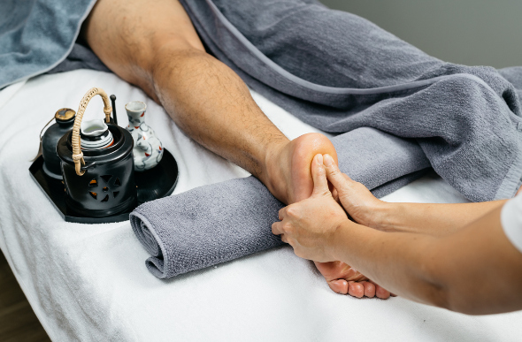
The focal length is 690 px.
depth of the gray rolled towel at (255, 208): 112.1 cm
